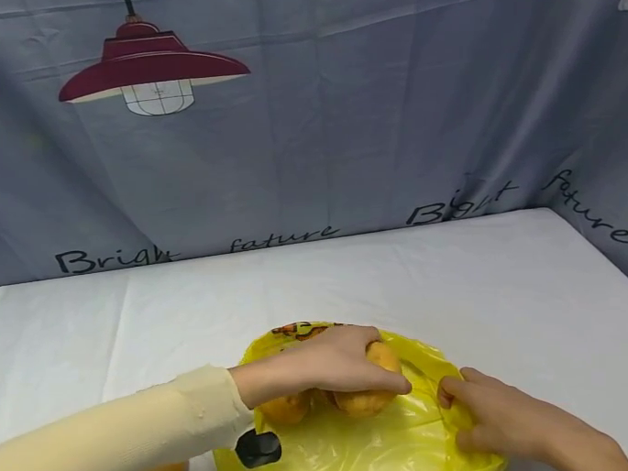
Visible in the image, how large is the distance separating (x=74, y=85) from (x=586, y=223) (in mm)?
773

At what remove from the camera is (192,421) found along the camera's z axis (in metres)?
0.331

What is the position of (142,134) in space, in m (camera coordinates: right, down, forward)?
(-0.204, -0.135, 0.494)

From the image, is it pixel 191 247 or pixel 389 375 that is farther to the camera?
pixel 191 247

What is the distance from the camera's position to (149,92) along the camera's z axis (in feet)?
1.494

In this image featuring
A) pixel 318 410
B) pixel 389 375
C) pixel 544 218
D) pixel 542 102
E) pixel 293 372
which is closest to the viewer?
pixel 293 372

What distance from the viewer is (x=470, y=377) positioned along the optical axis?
514mm

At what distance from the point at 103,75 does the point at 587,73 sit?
62.6 centimetres

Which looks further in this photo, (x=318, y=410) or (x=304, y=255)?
(x=304, y=255)

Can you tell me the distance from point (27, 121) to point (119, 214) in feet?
0.633

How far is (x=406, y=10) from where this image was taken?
1.487 ft

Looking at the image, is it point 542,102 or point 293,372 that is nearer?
point 293,372

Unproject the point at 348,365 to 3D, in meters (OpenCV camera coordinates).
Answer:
(0.030, 0.131, 0.412)

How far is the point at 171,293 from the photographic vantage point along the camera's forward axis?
0.682 metres

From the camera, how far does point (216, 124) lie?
1.665 ft

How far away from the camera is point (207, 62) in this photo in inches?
17.47

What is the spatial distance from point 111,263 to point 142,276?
5.9cm

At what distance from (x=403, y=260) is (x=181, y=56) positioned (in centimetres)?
49.2

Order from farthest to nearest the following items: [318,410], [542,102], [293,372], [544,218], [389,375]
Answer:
[544,218] > [542,102] > [318,410] > [389,375] > [293,372]

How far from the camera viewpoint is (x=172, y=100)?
47.0cm

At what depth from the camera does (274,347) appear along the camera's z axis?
1.781 feet

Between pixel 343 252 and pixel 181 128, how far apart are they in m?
0.374

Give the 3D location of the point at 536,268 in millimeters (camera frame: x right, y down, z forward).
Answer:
(339, 54, 729)
